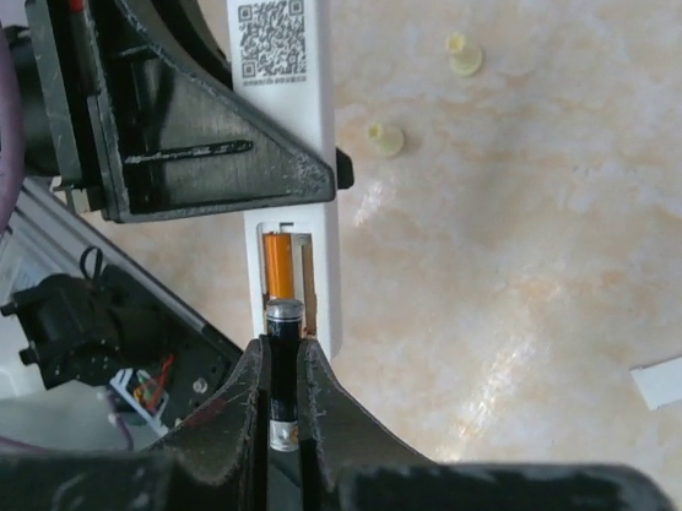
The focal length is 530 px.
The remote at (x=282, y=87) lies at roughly 19.6 cm from the camera.
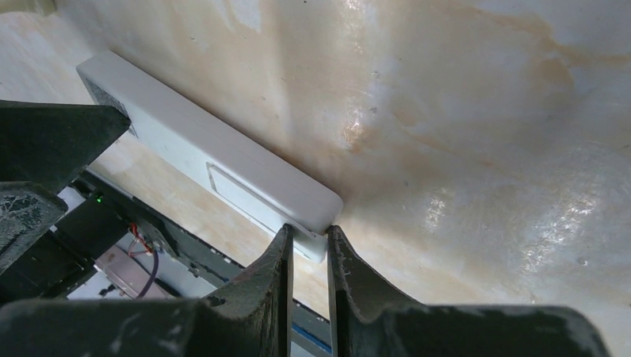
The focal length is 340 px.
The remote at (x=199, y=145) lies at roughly 14.8 cm from the camera.
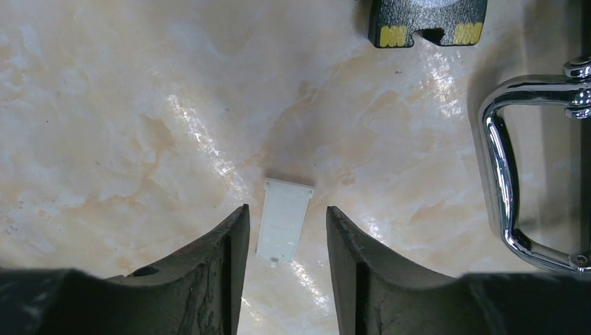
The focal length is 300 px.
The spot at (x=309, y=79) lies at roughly 13.3 cm from the camera.
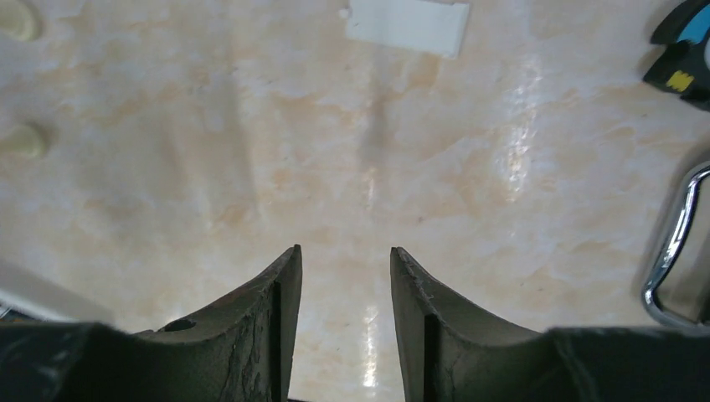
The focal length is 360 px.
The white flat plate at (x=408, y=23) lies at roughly 19.2 cm from the camera.
